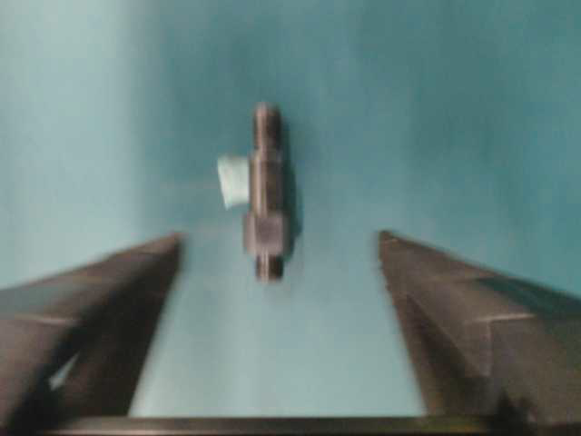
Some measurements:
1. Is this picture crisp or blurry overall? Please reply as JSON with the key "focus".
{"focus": "blurry"}
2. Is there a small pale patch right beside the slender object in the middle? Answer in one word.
Yes
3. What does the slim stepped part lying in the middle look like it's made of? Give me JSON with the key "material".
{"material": "metal"}
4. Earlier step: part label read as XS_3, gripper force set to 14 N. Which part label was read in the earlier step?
The part label was read as XS_3.
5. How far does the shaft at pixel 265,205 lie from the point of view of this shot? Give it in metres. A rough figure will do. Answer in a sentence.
The camera sees the shaft at pixel 265,205 at a depth of 0.22 metres.
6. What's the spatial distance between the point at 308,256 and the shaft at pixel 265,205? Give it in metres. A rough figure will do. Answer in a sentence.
Measured in 3D, the distance from the point at 308,256 to the shaft at pixel 265,205 is 0.03 metres.
